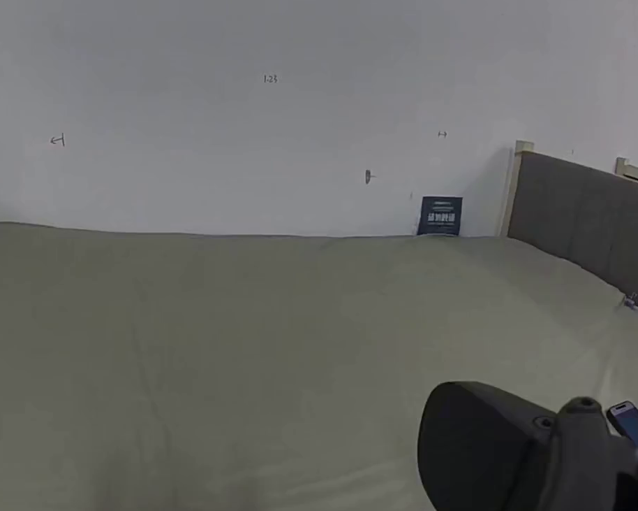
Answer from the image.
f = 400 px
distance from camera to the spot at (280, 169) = 1187 millimetres
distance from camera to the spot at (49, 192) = 1000 millimetres
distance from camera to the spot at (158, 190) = 1101 millimetres
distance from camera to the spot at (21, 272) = 704 millimetres
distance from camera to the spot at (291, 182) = 1212 millimetres
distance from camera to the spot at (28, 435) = 361 millimetres
